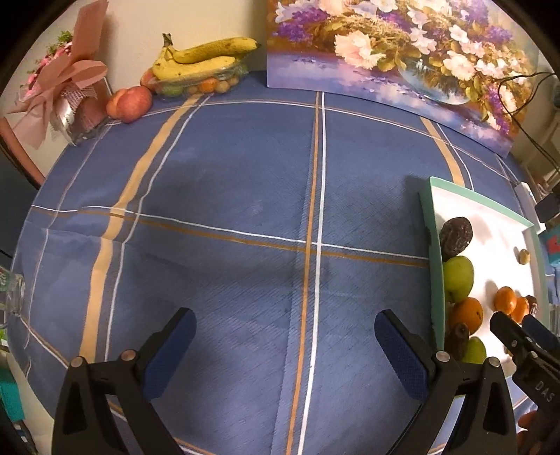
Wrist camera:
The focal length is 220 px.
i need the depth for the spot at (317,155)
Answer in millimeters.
about 232 mm

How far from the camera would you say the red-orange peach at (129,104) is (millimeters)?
about 252 mm

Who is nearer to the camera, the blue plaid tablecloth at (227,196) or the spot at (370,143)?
the blue plaid tablecloth at (227,196)

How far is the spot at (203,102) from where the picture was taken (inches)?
about 11.5 in

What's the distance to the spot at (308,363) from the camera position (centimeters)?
about 15.2 cm

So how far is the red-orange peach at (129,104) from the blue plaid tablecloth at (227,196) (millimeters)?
about 311 mm

